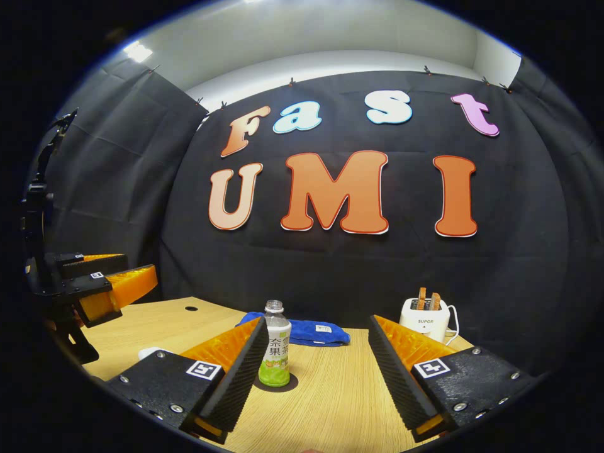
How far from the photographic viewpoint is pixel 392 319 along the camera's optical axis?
533 mm

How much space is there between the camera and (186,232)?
896mm

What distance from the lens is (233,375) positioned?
0.062 m

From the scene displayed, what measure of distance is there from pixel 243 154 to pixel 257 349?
95.5 centimetres

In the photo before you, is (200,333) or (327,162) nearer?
(200,333)

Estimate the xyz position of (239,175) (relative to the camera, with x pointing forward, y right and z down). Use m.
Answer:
(0.848, -0.281, -0.256)

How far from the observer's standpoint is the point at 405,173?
57.2 cm

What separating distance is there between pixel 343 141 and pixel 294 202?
0.325 m

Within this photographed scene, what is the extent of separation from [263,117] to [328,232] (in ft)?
2.635

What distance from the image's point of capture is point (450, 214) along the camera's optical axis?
0.488 metres

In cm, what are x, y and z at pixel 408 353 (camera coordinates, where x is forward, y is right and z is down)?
(7.5, 5.4, 7.5)

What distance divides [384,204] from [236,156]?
2.389 ft

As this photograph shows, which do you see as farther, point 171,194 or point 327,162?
point 171,194

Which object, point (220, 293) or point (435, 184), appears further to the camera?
point (220, 293)

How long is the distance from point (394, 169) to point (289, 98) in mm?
781

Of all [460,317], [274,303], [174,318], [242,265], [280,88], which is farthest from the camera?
[280,88]

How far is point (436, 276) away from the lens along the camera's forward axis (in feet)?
1.603

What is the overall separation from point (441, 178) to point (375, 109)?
1.454 feet

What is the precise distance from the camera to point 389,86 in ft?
2.286

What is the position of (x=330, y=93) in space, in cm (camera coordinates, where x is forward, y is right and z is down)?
(80.8, 12.9, -76.7)

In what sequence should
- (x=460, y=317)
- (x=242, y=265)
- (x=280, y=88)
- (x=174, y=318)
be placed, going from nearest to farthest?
(x=460, y=317) < (x=174, y=318) < (x=242, y=265) < (x=280, y=88)

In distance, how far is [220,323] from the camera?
57.2 cm

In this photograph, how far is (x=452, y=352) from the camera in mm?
63
